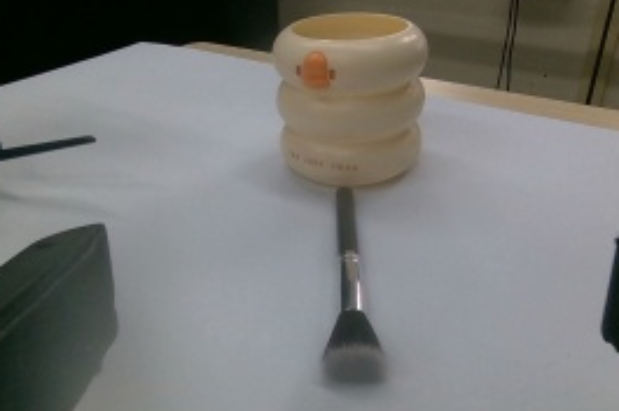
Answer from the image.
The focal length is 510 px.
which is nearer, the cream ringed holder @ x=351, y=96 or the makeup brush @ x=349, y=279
the makeup brush
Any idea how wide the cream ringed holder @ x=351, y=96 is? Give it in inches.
around 3.8 inches
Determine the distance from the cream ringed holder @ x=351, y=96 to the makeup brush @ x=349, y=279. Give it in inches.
around 4.7 inches
